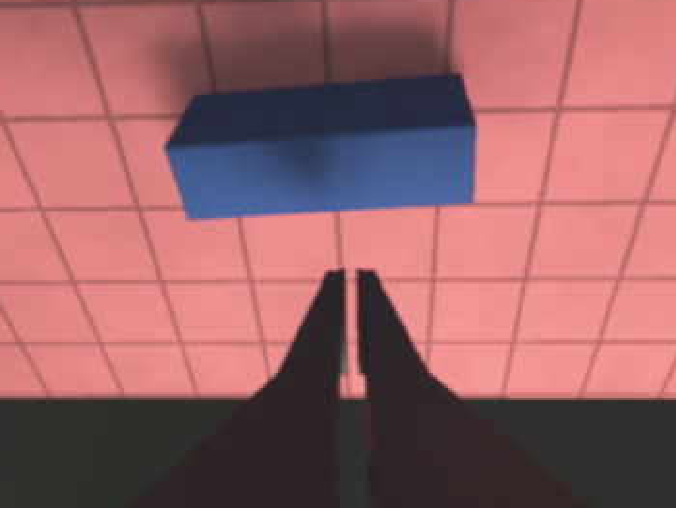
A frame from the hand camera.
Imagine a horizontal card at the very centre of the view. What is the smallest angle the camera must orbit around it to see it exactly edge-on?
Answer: about 50 deg
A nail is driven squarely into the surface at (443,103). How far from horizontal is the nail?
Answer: about 0 deg
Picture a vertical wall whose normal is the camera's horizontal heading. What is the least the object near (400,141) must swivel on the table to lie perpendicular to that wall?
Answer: about 80 deg
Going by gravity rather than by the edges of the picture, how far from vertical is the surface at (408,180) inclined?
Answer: about 90 deg
